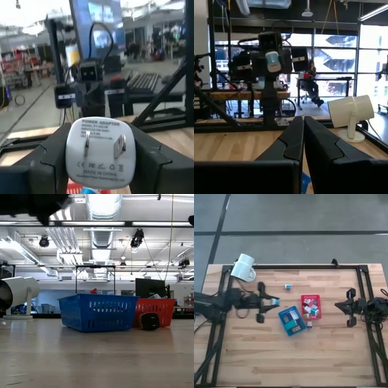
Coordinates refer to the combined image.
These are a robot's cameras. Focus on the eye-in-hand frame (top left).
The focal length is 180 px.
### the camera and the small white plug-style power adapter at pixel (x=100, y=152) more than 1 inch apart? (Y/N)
Y

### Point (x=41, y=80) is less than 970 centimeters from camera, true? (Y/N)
Y

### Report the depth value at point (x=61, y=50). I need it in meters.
That's 1.06 meters.

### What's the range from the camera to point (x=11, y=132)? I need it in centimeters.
Around 277 centimeters.

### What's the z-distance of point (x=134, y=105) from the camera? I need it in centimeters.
Roughly 98 centimeters.

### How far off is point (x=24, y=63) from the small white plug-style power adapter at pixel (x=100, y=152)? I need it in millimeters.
roughly 5229 millimeters

